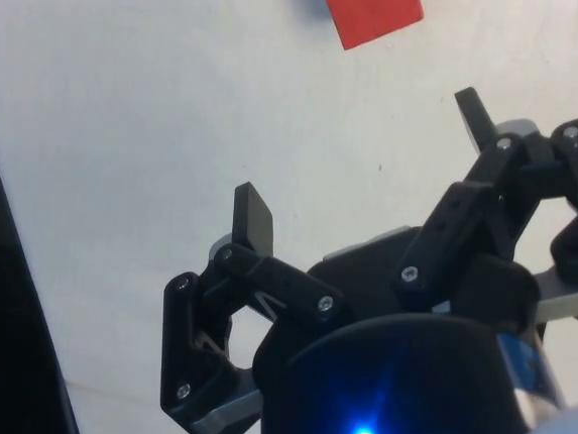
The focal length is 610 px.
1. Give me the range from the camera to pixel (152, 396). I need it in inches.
26.2 in
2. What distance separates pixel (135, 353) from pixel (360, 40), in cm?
40.4 cm
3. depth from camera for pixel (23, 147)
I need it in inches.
18.4 in
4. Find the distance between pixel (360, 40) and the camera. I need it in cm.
36.4 cm
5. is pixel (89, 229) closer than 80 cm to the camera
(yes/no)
Yes
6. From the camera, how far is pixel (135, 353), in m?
0.620 m
